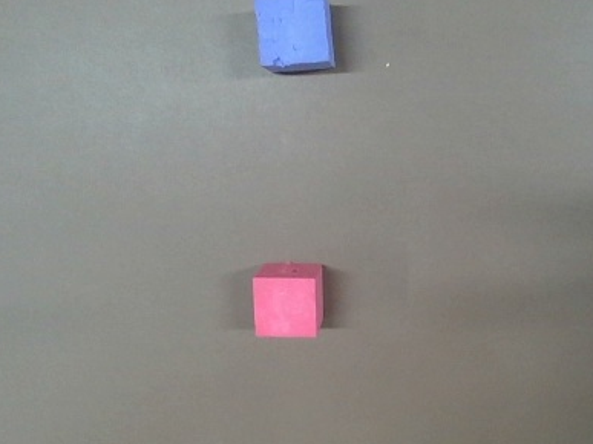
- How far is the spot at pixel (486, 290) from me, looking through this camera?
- Approximately 59.2 centimetres.
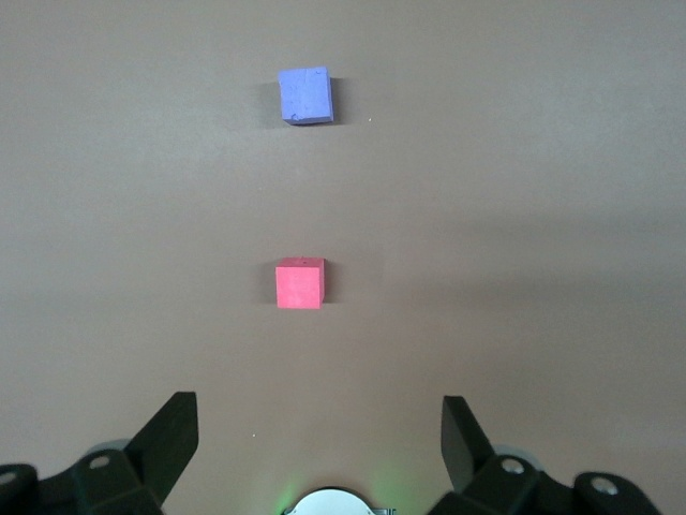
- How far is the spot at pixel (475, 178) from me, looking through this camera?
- Approximately 58.4 centimetres.
